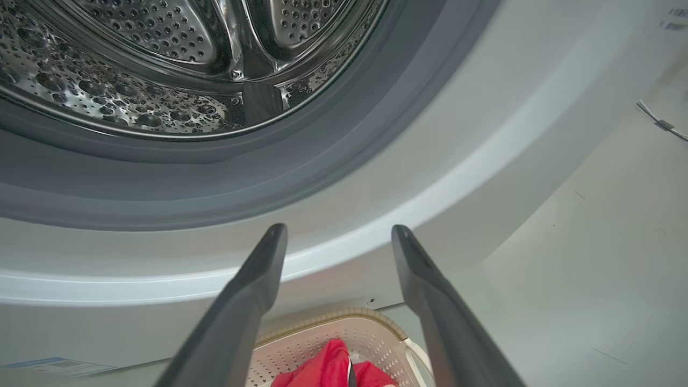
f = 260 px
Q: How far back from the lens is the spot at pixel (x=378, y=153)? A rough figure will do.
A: 0.16 metres.
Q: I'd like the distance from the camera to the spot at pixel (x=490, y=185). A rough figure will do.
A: 0.18 metres.
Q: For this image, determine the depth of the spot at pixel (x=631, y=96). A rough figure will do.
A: 0.13 metres.
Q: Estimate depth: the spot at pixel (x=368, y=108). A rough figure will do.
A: 0.13 metres.
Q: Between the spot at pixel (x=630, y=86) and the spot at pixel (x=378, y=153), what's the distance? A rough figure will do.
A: 0.13 metres.
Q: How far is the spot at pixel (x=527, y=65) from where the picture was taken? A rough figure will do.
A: 0.12 metres.
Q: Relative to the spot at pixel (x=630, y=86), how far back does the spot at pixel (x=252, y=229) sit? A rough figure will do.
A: 0.07 metres.
